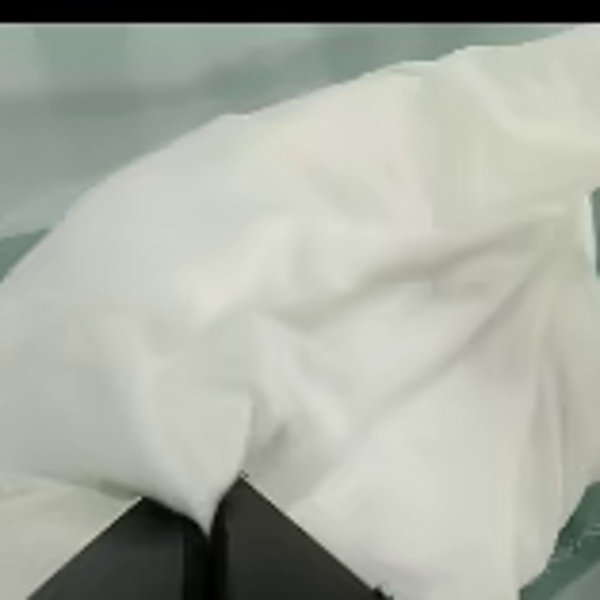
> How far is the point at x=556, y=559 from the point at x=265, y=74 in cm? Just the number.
33.0
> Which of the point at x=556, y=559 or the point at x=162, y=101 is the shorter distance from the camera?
point at x=162, y=101
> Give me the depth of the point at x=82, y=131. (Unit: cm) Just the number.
37.2
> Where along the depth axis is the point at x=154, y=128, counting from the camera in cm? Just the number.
39.7
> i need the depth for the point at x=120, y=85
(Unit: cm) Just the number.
38.9
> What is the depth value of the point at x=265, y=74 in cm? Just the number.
44.6
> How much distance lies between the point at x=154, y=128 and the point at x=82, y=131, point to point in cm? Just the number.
3.6
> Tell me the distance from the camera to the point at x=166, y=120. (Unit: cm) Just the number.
40.2
